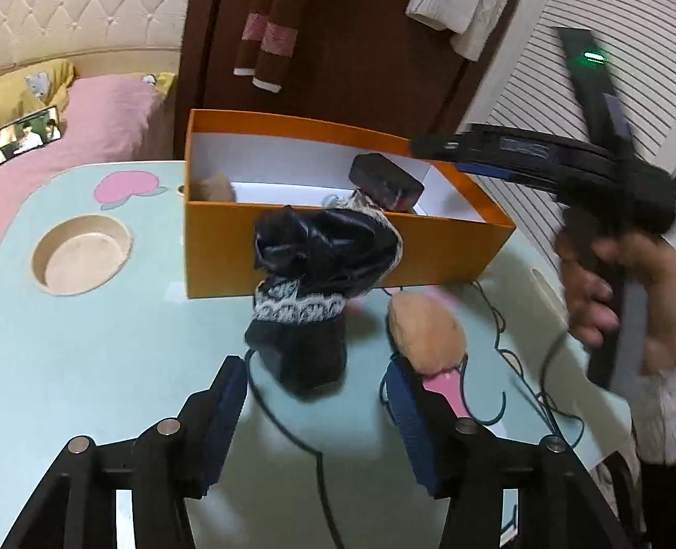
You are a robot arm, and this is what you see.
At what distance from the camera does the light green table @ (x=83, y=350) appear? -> 12.4 centimetres
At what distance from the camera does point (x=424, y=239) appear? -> 20.1 centimetres
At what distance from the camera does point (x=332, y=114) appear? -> 80.6 centimetres
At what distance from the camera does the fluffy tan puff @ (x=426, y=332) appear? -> 17.8 centimetres
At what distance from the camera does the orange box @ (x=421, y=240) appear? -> 20.1 centimetres
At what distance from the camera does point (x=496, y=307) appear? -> 26.7 centimetres
